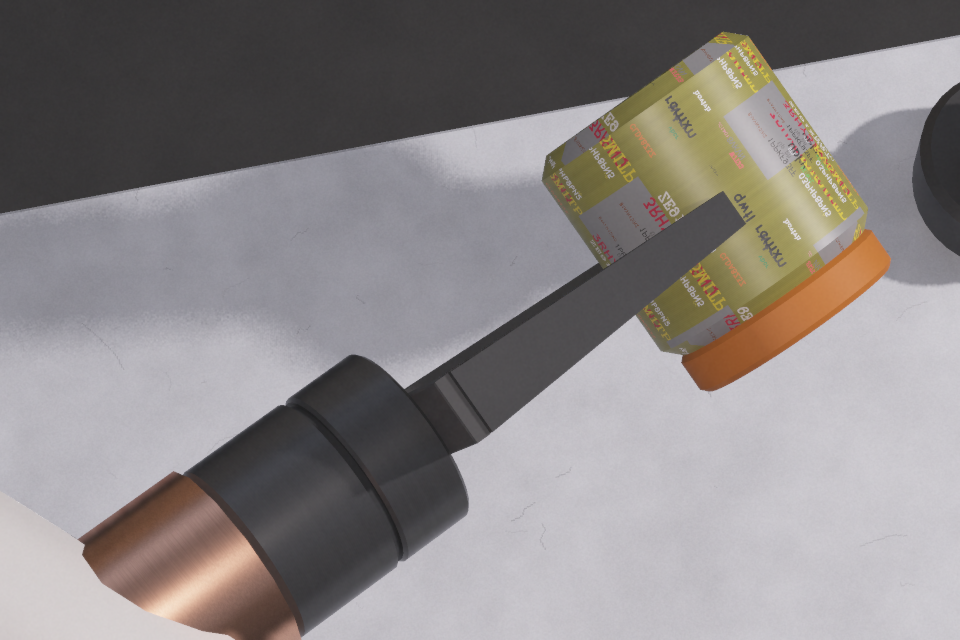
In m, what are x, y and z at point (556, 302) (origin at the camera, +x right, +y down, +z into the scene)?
(0.024, -0.005, 1.009)

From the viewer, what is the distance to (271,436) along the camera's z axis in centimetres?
101.8

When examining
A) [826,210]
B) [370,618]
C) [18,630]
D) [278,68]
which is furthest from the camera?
[278,68]

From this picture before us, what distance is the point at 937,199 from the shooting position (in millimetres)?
1312

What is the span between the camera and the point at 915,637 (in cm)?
127.2

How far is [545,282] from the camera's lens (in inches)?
52.47

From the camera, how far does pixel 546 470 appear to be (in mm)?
1300

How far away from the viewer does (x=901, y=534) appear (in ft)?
4.229

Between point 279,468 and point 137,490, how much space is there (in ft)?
0.984

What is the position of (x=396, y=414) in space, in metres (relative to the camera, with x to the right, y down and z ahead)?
(-0.026, 0.029, 1.017)

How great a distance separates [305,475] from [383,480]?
0.080ft

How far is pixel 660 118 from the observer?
104.3 centimetres

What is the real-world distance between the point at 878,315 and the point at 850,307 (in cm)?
1.2

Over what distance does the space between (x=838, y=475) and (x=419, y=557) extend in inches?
6.66

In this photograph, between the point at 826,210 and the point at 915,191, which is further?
the point at 915,191

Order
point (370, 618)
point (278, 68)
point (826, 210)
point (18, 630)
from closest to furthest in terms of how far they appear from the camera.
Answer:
1. point (18, 630)
2. point (826, 210)
3. point (370, 618)
4. point (278, 68)

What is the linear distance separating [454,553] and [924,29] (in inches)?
41.79

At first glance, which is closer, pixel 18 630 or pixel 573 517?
pixel 18 630

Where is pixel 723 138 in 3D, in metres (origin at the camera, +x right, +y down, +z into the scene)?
(0.078, -0.058, 1.045)

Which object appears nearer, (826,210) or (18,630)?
(18,630)

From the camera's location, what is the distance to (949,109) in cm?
132.4

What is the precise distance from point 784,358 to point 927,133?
0.353 feet

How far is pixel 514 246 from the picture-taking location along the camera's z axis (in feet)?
4.393
